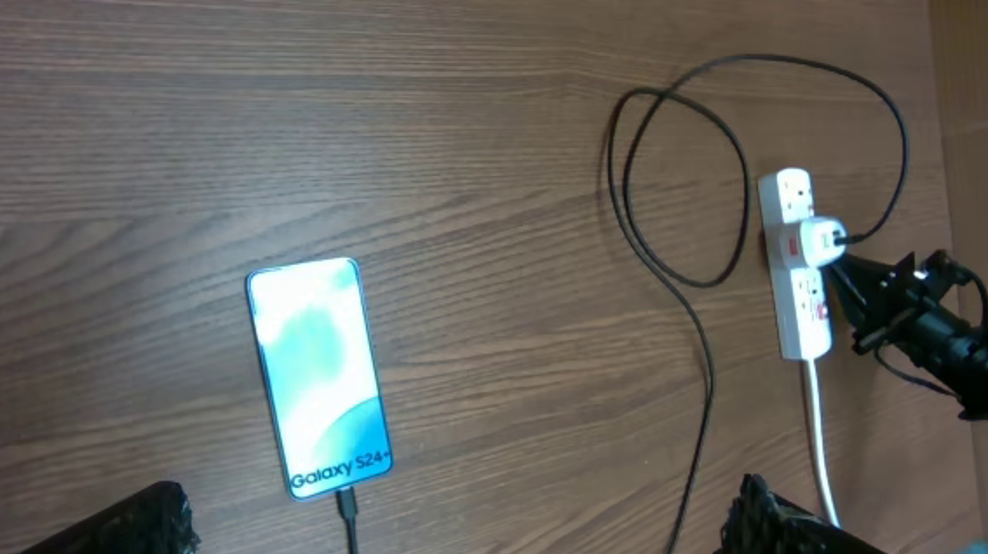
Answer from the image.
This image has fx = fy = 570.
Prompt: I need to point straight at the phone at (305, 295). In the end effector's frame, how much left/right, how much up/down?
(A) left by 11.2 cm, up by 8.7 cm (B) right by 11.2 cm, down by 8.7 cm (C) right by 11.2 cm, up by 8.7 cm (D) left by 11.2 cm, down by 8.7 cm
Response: D

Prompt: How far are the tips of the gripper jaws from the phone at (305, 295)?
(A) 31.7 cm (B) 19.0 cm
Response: A

